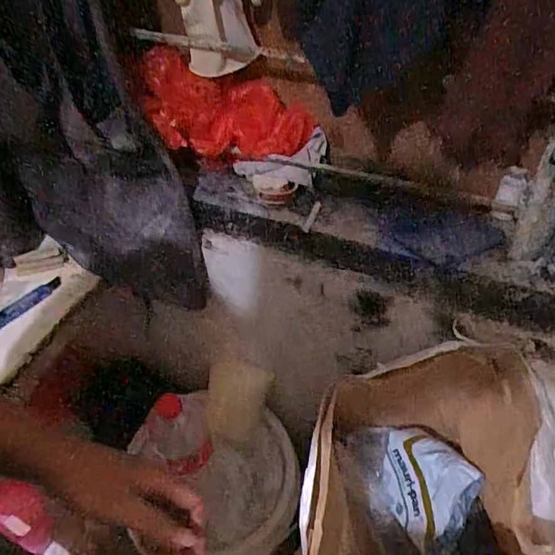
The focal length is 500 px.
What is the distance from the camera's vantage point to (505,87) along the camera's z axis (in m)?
0.52

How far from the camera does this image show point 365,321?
0.71 meters

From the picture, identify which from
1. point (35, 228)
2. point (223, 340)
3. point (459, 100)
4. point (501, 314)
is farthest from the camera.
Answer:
point (223, 340)

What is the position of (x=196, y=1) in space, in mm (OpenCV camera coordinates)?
(-90, -305, 552)

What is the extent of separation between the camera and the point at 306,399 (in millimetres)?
872

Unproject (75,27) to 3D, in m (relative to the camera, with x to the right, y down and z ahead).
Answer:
(-0.227, -0.280, 0.560)

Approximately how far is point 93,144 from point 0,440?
39.5 centimetres

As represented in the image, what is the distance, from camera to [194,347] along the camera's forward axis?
85.6 centimetres

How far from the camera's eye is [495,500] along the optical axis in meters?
0.63

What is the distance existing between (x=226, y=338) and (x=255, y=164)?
296 millimetres

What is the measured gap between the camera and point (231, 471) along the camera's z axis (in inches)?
36.62

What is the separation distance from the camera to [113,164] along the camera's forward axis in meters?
0.66

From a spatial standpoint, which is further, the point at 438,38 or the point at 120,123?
the point at 120,123

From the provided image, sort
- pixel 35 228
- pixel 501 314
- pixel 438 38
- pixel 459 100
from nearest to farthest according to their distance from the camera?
pixel 438 38 → pixel 459 100 → pixel 501 314 → pixel 35 228

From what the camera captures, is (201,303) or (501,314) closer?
(501,314)

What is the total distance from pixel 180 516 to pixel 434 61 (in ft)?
1.39

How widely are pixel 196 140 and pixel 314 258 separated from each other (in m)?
0.23

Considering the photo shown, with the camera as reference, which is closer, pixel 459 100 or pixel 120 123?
pixel 459 100

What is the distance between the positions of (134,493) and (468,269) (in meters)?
0.44

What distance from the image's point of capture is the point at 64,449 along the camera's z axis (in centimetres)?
39.2

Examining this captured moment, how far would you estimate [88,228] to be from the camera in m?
0.74

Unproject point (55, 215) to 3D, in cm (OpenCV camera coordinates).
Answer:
(-32.2, -9.1, 72.4)

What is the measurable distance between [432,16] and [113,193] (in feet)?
1.63
